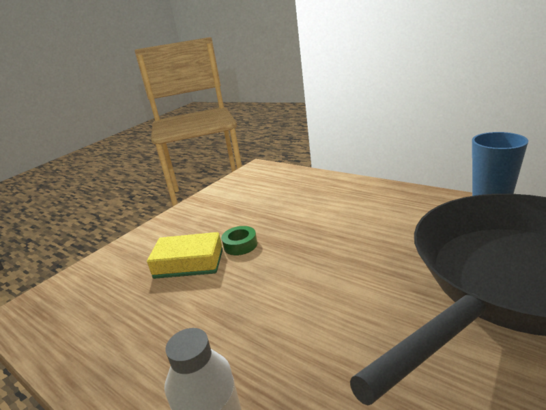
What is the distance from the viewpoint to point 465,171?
0.89m

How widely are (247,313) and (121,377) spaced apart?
149mm

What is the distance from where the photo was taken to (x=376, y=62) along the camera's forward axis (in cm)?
89.7

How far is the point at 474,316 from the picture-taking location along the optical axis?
1.214ft

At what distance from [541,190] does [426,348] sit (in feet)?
2.17

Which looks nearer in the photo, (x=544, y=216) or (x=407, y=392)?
(x=407, y=392)

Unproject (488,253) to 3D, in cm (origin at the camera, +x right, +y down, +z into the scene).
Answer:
(27.1, 6.1, 50.3)

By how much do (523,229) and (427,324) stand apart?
0.929 feet

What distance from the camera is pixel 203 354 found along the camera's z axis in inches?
10.80

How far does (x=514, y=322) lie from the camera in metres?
0.38

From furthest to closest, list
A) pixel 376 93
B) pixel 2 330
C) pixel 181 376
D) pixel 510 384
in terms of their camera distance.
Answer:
pixel 376 93 → pixel 2 330 → pixel 510 384 → pixel 181 376

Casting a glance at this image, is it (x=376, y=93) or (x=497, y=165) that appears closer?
(x=497, y=165)

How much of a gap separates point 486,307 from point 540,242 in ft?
0.61

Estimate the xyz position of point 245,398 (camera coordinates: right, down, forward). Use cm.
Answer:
(-2.6, 17.9, 37.1)

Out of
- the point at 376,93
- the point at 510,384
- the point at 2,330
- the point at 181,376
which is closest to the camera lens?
the point at 181,376

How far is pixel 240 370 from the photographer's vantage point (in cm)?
40.0

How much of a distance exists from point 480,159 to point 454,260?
0.15 metres

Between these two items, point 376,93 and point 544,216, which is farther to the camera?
point 376,93

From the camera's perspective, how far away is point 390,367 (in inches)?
11.71

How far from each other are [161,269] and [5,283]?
171.5cm

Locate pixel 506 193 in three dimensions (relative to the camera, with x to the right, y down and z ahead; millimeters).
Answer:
(319, -15, 545)

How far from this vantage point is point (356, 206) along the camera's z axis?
0.66 metres

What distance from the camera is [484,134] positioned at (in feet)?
1.88
